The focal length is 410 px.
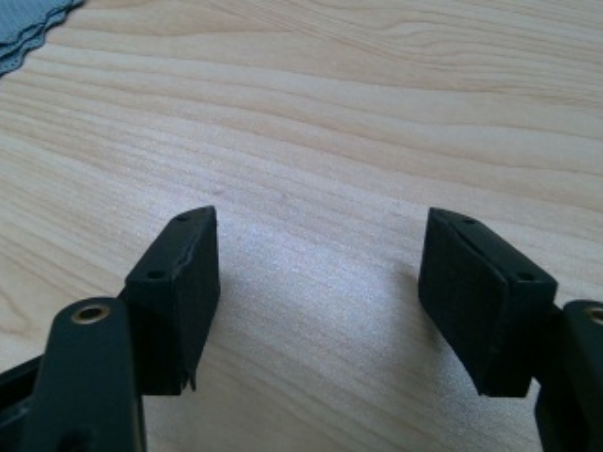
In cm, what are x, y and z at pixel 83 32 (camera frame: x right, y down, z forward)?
(-8.5, -7.6, 15.6)

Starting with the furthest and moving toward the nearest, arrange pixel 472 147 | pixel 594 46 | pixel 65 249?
pixel 594 46 > pixel 472 147 > pixel 65 249

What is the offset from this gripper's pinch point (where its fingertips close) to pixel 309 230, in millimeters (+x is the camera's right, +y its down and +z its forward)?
(-3, -5, 4)

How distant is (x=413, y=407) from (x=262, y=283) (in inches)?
1.83

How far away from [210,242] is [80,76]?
103 mm

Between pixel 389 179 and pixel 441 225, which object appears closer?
pixel 441 225

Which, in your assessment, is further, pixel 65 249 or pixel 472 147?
pixel 472 147

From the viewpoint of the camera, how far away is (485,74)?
0.151 meters

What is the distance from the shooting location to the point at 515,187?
126 millimetres

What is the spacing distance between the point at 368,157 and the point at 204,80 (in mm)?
65

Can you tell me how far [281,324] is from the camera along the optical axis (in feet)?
0.336

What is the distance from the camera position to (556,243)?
11.7 cm

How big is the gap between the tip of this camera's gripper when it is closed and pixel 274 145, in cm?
3.9

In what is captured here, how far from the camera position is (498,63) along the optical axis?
15.4 centimetres

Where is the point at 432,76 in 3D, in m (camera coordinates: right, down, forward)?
(0.047, -0.054, 0.149)

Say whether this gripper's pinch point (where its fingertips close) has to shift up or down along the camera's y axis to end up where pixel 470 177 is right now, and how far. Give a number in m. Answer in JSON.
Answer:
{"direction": "up", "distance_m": 0.021}

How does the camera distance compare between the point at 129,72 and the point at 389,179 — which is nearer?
the point at 389,179

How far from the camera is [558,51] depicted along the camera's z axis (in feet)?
0.519

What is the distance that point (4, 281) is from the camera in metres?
0.106

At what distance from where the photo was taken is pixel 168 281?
0.063 m

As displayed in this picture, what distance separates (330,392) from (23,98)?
0.458 ft

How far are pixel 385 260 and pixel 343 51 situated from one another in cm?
8.6

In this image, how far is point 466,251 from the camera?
0.076 metres

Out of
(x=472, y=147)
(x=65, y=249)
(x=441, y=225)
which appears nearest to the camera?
(x=441, y=225)

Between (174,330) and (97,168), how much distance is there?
80 mm

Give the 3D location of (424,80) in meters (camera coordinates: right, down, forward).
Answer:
(0.044, -0.053, 0.148)

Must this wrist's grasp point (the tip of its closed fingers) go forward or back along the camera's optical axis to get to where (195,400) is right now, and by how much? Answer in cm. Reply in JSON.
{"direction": "back", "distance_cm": 2.0}
